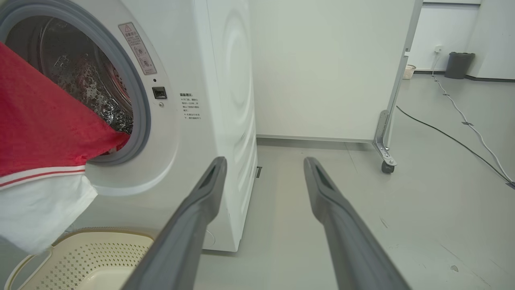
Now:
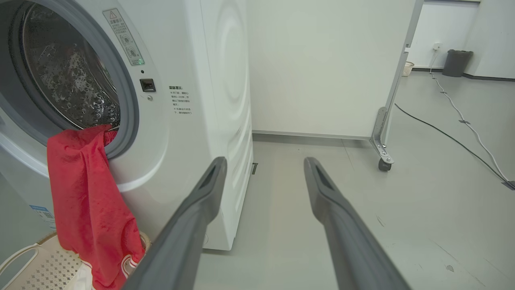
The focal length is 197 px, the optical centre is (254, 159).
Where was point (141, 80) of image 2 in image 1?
[153, 88]
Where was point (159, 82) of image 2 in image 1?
[171, 90]
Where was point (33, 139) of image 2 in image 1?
hidden
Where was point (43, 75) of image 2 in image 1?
[57, 84]
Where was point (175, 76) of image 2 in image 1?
[185, 84]
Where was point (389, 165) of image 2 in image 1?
[392, 167]
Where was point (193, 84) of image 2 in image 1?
[203, 91]
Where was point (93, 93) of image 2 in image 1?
[103, 101]
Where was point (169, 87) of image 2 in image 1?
[180, 94]
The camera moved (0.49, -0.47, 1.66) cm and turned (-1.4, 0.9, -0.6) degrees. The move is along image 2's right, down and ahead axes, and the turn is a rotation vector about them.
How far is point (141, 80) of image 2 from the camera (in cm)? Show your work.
Same point in image 1: (153, 88)
Lens distortion: small
Without the rotation = (153, 88) rotated by (1.4, -0.9, 0.6) degrees = (149, 81)
Shift in x = 149 − 141 = 8 px, too small to triangulate
Estimated depth ≈ 32.2 cm
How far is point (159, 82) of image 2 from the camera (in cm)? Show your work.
Same point in image 1: (171, 90)
Lens distortion: small
Without the rotation = (171, 90) rotated by (1.4, -0.9, 0.6) degrees = (167, 83)
Shift in x = 167 − 159 = 8 px, too small to triangulate
Estimated depth ≈ 31.4 cm
